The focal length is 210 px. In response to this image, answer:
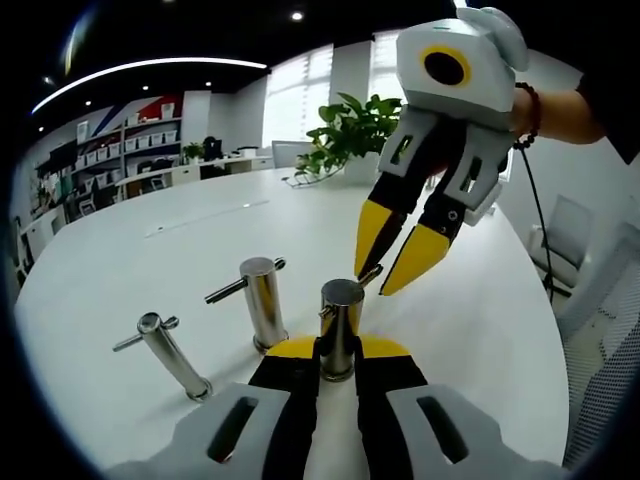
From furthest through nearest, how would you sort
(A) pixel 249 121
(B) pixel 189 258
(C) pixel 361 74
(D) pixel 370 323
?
(A) pixel 249 121 > (C) pixel 361 74 > (B) pixel 189 258 > (D) pixel 370 323

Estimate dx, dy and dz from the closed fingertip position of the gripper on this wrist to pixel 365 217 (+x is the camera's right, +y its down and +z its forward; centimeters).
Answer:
(1.8, -7.5, 2.2)

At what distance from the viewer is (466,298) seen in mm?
186

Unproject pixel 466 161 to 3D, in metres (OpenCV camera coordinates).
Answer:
(0.079, -0.048, 0.100)

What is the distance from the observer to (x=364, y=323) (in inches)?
6.23

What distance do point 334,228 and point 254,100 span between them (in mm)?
5288

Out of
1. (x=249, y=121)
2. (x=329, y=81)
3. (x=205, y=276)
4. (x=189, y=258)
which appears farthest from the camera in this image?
(x=249, y=121)

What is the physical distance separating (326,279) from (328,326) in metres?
0.12

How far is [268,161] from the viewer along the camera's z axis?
3.23m

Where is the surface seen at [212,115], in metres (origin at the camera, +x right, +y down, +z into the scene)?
(-3.183, -3.383, 4.192)

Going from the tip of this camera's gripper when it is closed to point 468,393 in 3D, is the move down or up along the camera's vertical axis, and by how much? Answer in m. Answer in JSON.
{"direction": "down", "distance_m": 0.041}

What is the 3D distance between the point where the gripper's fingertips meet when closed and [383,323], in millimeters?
57

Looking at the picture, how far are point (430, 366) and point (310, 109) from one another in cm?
382.5

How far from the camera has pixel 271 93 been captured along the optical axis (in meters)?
3.64

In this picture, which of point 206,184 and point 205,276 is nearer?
point 205,276

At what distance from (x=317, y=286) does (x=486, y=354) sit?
6.57 inches

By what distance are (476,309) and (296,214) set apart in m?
0.33

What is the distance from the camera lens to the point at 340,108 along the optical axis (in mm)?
660

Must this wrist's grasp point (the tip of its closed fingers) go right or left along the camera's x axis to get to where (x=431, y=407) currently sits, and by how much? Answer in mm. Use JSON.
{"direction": "right", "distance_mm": 30}

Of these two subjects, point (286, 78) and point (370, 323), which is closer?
point (370, 323)

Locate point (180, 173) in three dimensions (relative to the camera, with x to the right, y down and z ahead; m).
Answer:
(-1.967, -0.901, 2.112)

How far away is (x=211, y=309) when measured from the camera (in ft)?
0.51

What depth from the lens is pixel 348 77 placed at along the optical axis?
7.753 ft

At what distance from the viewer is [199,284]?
0.18 m

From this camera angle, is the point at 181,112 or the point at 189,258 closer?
the point at 189,258

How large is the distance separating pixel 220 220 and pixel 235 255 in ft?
0.47

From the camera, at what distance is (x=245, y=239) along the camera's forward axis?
28.2cm
